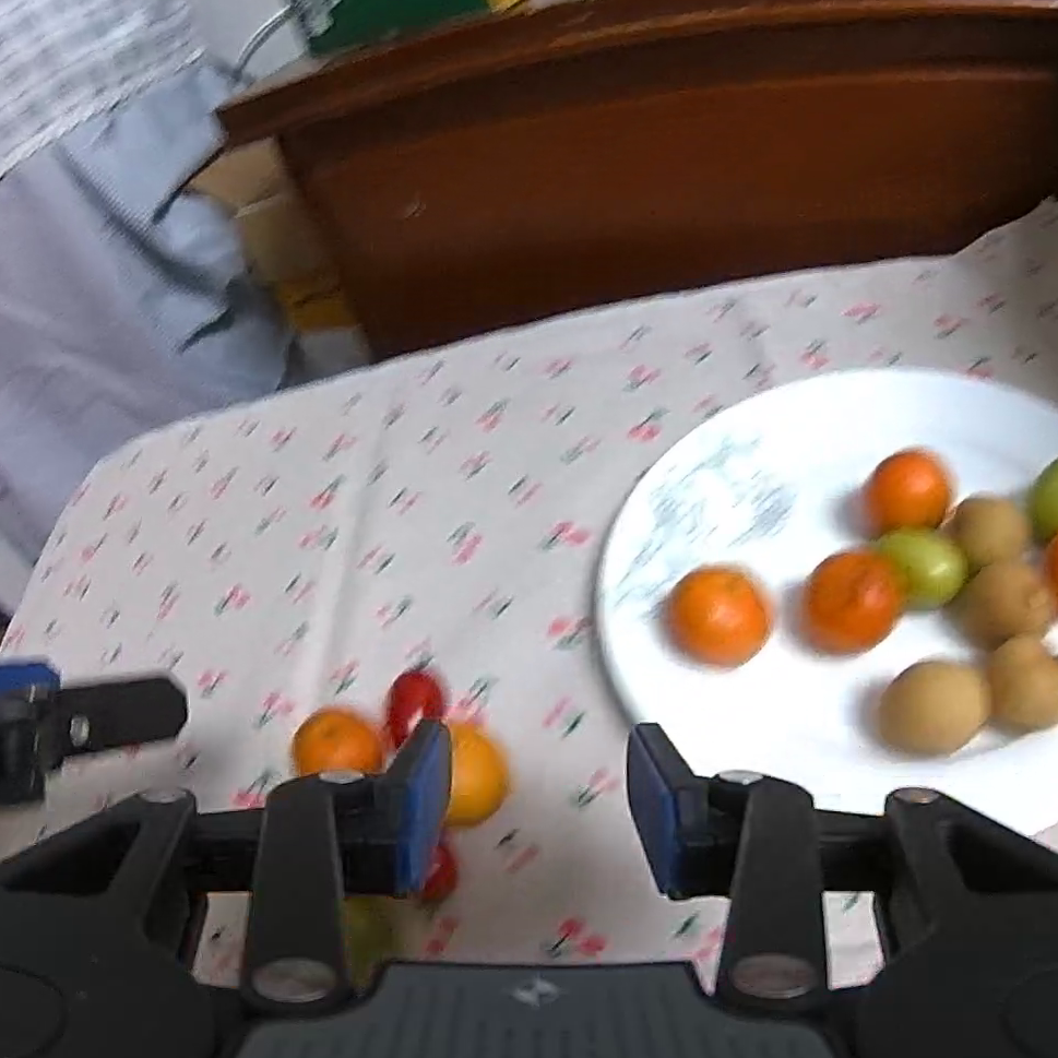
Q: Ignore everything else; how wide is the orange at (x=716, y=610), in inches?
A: 1.3 in wide.
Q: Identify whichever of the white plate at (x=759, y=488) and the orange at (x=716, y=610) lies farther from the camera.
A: the white plate
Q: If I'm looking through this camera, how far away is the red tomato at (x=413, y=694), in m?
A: Maybe 0.266 m.
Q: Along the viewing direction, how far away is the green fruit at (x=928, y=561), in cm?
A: Maybe 23.2 cm.
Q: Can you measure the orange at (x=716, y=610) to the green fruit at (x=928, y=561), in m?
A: Just about 0.070 m.
